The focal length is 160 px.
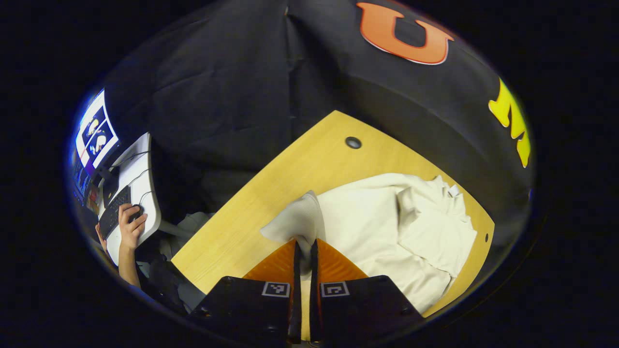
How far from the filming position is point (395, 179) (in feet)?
1.06

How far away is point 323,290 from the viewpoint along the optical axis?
62 mm

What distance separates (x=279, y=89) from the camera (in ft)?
1.79

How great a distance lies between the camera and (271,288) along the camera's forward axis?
61 mm

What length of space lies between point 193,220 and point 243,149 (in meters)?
0.77

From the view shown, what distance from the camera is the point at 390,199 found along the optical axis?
311 mm

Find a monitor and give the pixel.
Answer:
(96, 133)

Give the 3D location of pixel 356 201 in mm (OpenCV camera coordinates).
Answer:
(102, 56, 309)

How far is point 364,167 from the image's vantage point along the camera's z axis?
39.2cm

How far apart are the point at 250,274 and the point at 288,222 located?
3.27 inches

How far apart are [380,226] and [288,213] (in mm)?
212

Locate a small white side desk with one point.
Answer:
[140,193]

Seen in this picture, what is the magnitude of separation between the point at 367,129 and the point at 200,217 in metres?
1.26

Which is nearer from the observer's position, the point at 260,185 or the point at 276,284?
the point at 276,284

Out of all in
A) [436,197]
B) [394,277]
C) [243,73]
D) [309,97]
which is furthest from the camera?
[309,97]

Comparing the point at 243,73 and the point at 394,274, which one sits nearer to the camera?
the point at 394,274

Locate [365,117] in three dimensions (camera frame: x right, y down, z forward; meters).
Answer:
(0.214, -0.255, 0.508)

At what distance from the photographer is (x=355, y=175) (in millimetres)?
376

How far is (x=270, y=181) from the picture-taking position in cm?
34.7
